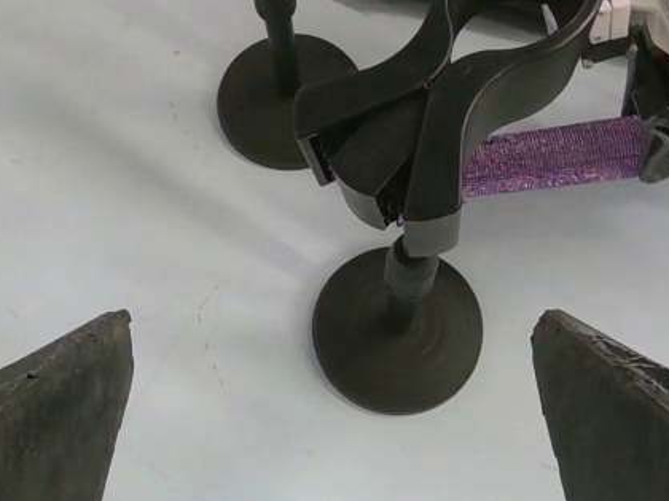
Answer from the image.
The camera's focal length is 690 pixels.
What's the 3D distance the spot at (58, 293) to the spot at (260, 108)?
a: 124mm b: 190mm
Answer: b: 190mm
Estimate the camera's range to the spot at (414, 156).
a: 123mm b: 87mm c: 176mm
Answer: c: 176mm
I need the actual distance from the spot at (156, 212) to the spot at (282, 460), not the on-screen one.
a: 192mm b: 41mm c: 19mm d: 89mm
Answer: a: 192mm
